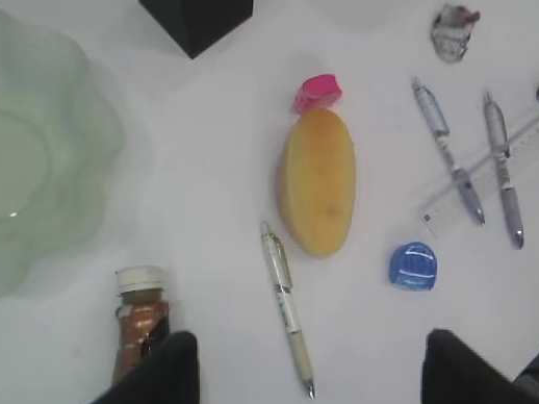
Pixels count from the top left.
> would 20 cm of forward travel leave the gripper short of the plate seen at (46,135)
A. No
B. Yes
B
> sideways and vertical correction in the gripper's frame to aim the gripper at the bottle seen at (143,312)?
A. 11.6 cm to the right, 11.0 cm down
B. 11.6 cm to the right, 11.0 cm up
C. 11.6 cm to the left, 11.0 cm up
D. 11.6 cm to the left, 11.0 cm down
D
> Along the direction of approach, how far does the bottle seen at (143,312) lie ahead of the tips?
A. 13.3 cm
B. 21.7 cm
B
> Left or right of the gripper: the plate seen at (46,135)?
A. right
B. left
B
